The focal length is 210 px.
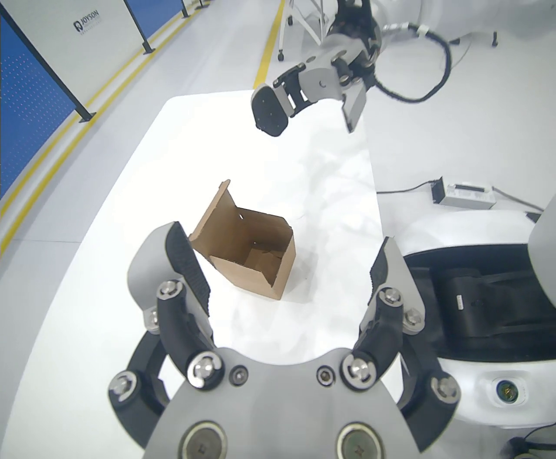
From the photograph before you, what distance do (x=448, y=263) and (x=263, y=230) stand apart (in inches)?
25.11

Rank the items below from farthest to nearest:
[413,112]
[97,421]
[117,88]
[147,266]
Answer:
[117,88] → [413,112] → [97,421] → [147,266]

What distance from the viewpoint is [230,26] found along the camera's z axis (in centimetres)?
264.4

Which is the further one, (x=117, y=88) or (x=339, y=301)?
(x=117, y=88)

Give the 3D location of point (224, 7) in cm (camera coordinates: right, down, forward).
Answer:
(-98.1, -366.1, 315.8)

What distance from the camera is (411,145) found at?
51.46 inches

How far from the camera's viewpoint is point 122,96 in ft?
6.66

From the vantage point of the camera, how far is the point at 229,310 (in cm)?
31.9

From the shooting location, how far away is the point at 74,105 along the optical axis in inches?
68.40

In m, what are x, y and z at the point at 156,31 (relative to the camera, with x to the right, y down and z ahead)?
(-1.757, -2.708, 2.622)

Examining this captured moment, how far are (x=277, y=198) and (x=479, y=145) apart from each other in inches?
62.59

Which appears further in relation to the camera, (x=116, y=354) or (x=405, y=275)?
(x=116, y=354)

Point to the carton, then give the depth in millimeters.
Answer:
[260, 237], 335 millimeters

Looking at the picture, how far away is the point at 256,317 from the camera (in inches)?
12.20

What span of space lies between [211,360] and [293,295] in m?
0.27

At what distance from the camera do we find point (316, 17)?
7.614 feet

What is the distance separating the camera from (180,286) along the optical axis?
0.268 ft
